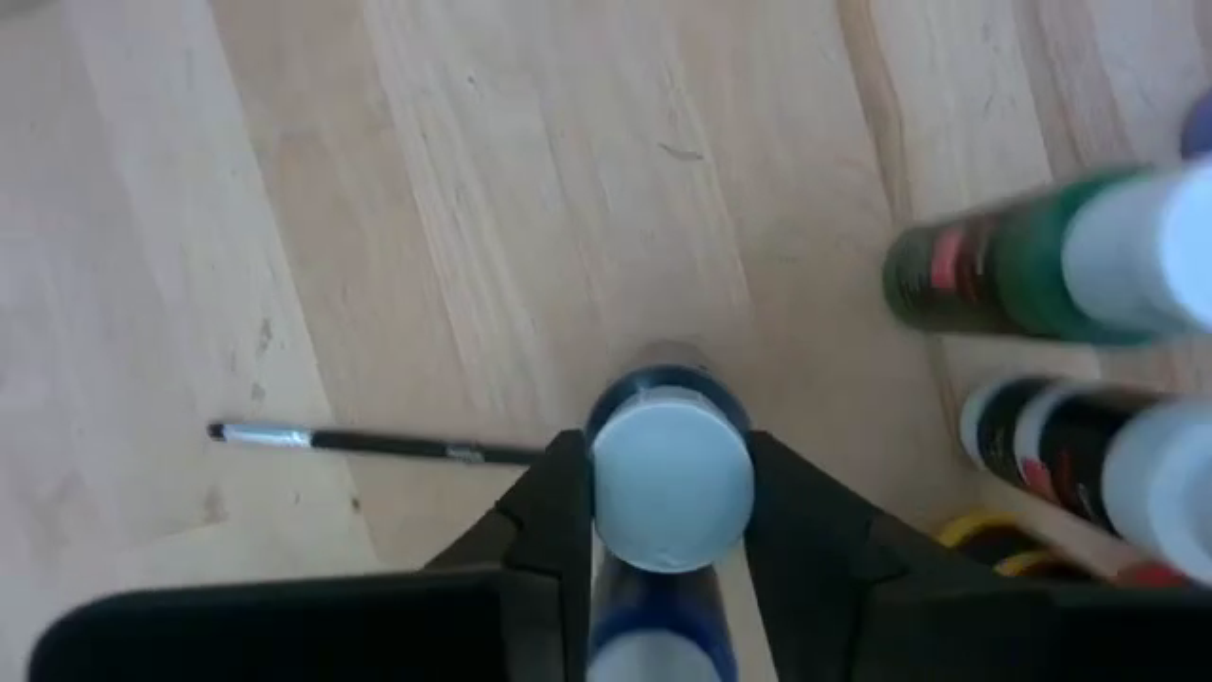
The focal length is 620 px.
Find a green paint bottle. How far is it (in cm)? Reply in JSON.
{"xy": [1070, 266], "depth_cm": 10.3}
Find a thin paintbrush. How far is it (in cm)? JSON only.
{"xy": [267, 434], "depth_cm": 20.1}
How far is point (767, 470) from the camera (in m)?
0.089
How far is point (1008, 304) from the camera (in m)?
0.118
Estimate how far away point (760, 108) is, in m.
0.184
